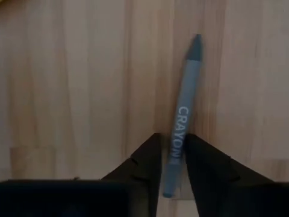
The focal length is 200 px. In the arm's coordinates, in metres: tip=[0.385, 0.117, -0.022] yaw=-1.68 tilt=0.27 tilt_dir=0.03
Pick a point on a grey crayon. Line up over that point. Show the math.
Grey crayon: pixel (183, 108)
Where the gripper would land: (176, 144)
Gap right in the image ≈ 0.003 m
Gap up in the image ≈ 0.021 m
Image right, in the arm's axes = (cos(yaw), sin(yaw)) = (cos(-1.68), sin(-1.68)) = (-0.109, -0.994)
Image up, in the arm's axes = (-sin(yaw), cos(yaw)) = (0.994, -0.109)
Move = gap right · image right + gap up · image up = 0.003 · (-0.109, -0.994) + 0.021 · (0.994, -0.109) = (0.021, -0.005) m
Target = tip + move = (0.385, 0.117) + (0.021, -0.005) = (0.406, 0.112) m
Distance to move = √(0.021² + (-0.005)²) = 0.022 m
Lined up before moving (within 0.02 m)? 0.022 ≥ 0.02, so no
